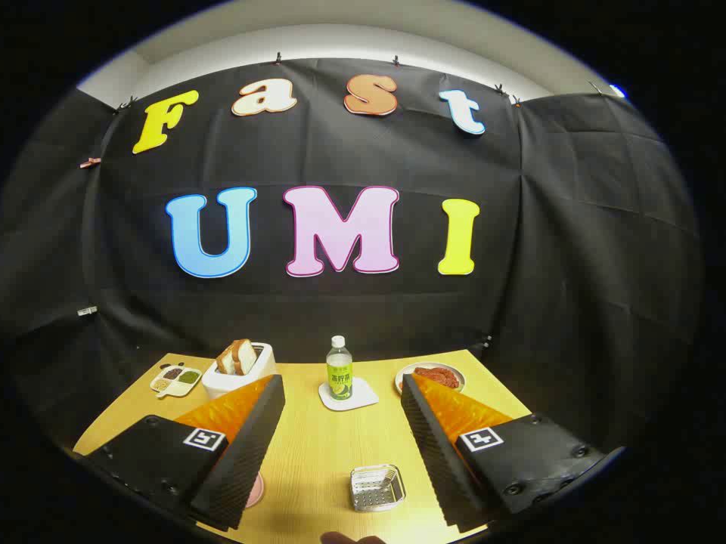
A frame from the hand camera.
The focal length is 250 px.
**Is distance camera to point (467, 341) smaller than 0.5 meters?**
Nope

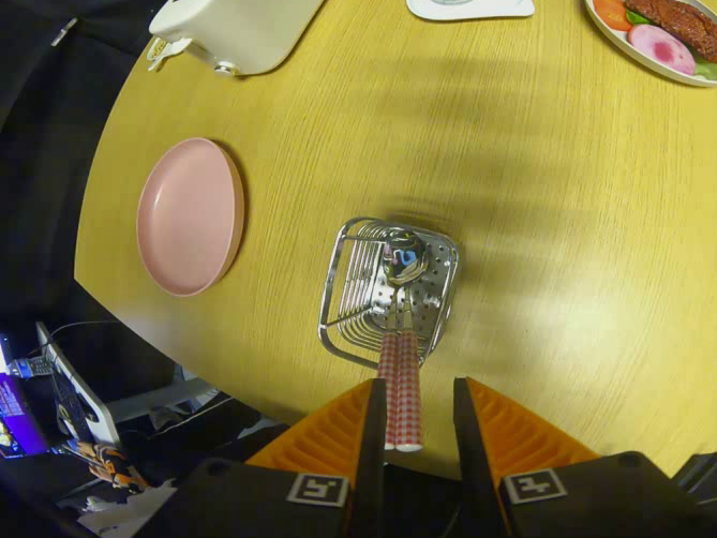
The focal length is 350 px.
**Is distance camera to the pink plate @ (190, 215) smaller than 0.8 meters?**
Yep

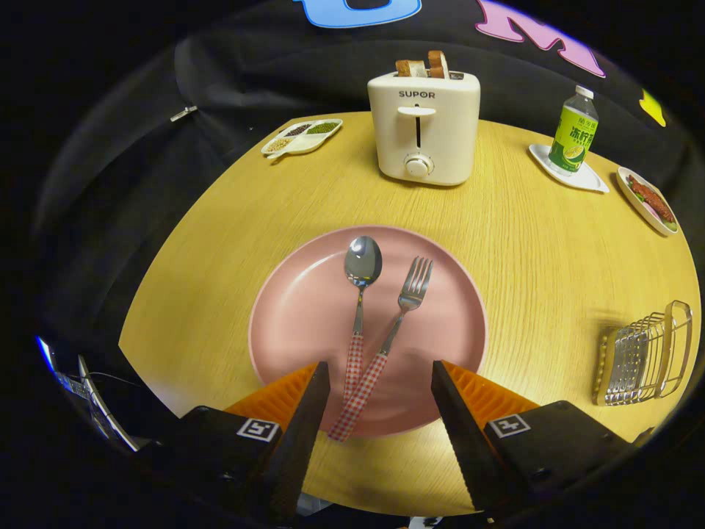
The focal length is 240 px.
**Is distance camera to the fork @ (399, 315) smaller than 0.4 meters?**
Yep

